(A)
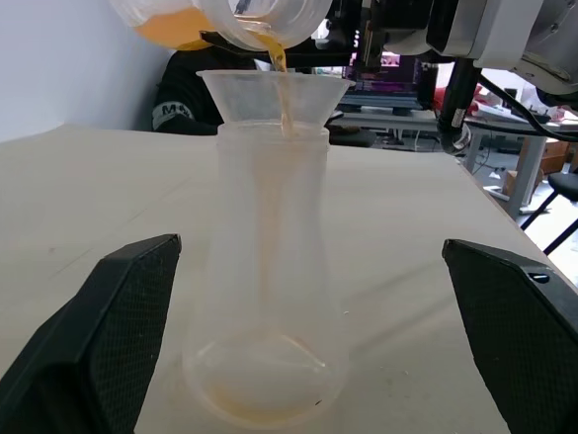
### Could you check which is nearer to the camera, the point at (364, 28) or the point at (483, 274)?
the point at (483, 274)

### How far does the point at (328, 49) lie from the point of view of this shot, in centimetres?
about 19.7 cm

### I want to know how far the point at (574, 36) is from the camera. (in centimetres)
about 20.7 cm

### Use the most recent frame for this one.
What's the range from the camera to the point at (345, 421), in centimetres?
about 17.8 cm

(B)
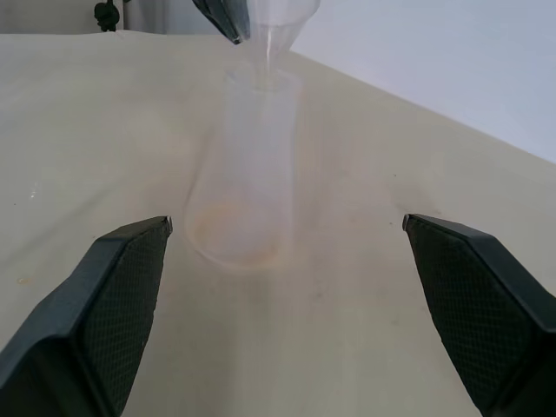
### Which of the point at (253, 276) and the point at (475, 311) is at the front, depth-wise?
the point at (475, 311)

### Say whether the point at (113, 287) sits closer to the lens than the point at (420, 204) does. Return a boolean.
true

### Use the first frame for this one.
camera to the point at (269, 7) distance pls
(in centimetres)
about 15.8 cm

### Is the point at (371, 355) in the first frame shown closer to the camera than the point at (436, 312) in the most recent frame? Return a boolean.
false

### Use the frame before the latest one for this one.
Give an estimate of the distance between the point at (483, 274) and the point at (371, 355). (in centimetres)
about 15.1 cm

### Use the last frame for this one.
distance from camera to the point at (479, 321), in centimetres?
about 6.8 cm

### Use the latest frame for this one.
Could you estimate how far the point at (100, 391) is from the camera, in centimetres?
about 6.1 cm

